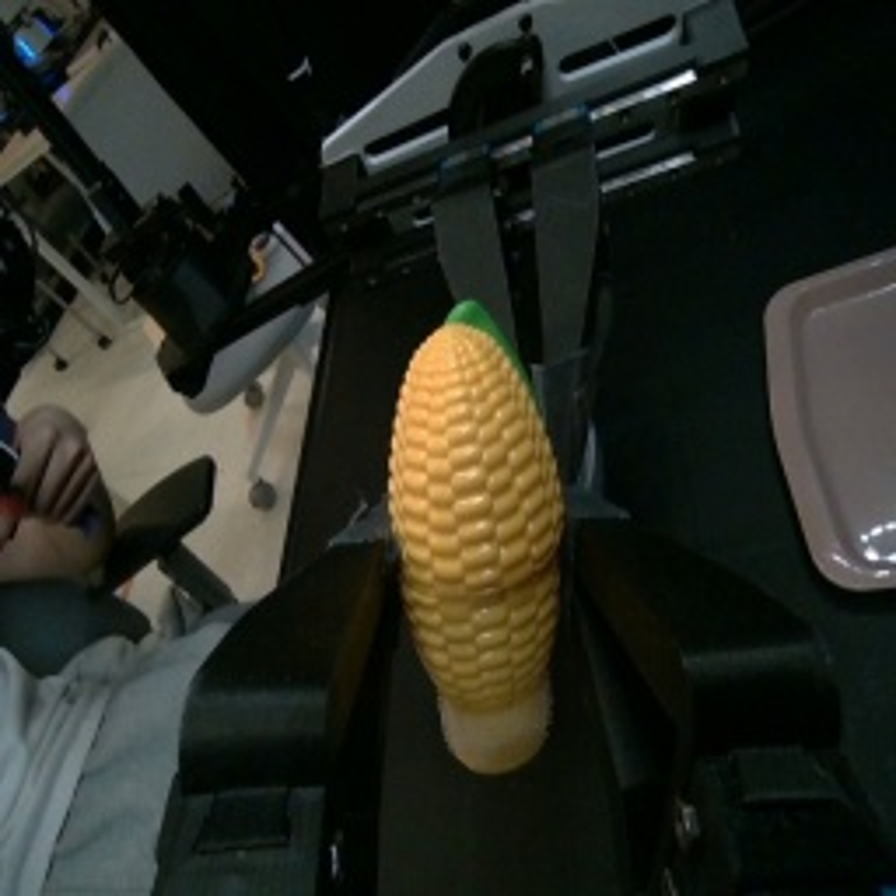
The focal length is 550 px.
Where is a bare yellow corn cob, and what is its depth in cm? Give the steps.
Position in the image: (474, 488)
Endpoints: (405, 559), (557, 536)
Apparent size = √((557 − 405)² + (559 − 536)²) = 154 px
Real size ≈ 3.1 cm
Depth = focal length × real size / apparent size = 550 × 3.1 / 154 = 11.1 cm
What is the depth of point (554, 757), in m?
0.305
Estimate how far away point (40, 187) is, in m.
3.086
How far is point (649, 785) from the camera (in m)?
0.101
